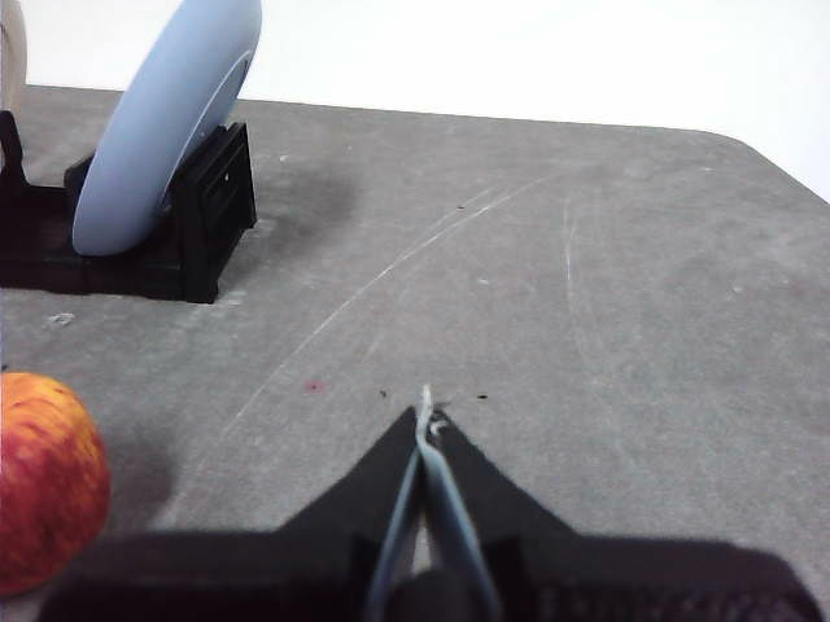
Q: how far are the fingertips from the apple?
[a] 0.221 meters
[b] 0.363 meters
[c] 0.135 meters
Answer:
[c] 0.135 meters
